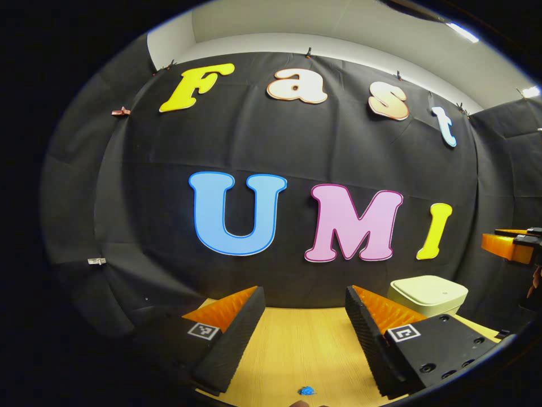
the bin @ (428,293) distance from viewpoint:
28.3 centimetres
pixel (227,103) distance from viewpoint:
56.9 centimetres
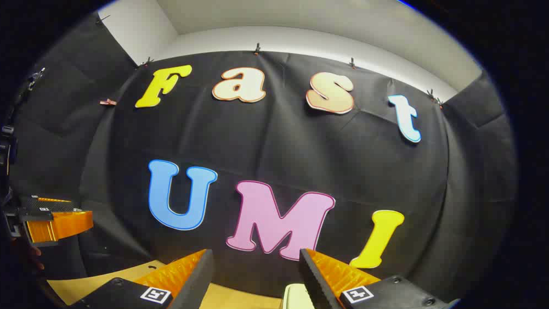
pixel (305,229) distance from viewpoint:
56.2 centimetres
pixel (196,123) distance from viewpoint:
65.3 centimetres
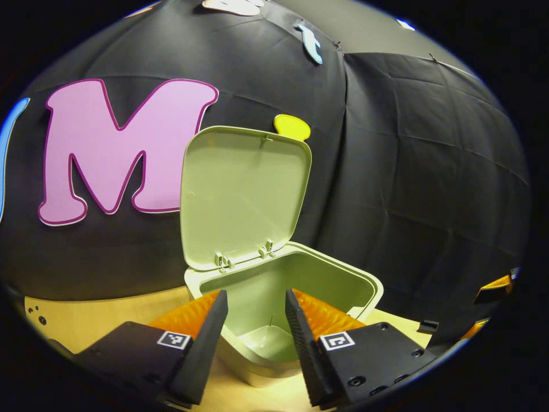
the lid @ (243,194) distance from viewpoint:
22.4 centimetres
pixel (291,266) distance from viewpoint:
32.7 centimetres
